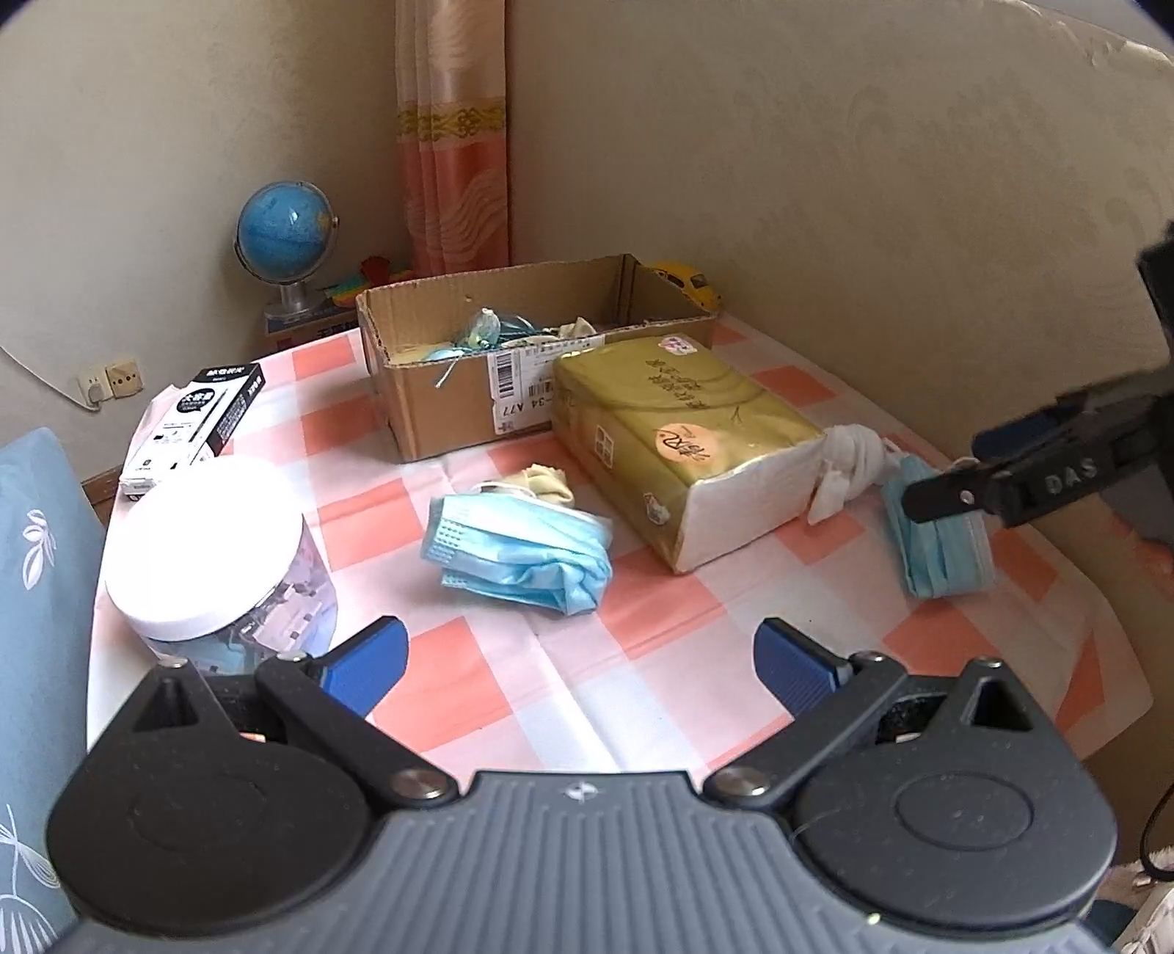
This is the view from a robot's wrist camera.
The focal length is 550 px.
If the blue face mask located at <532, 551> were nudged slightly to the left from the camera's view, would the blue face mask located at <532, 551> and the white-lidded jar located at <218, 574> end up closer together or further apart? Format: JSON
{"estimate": "closer together"}

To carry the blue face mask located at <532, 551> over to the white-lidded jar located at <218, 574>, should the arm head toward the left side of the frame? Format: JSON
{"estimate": "yes"}

